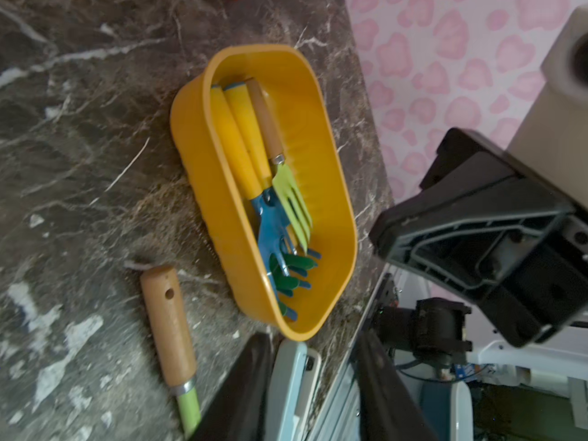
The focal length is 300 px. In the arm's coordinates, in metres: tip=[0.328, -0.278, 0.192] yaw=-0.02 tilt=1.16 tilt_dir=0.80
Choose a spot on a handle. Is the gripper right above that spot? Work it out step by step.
Handle: pixel (238, 96)
Going straight down, the gripper lands at: (71, 310)
Gap right in the picture ≈ 0.091 m
Gap up in the picture ≈ 0.169 m
Picture right, in the arm's axes = (cos(yaw), sin(yaw)) = (cos(-0.02), sin(-0.02)) = (1.000, -0.020)
Picture up, in the arm's axes = (-sin(yaw), cos(yaw)) = (0.020, 1.000)
Move = gap right × picture right + gap up × picture up = 0.091 × (1.000, -0.020) + 0.169 × (0.020, 1.000) = (0.094, 0.167) m
New position = tip + move = (0.328, -0.278) + (0.094, 0.167) = (0.422, -0.111) m
Distance to move = √(0.094² + 0.167²) = 0.192 m
Lined up (within 0.02 m)? 0.192 ≥ 0.02, so no
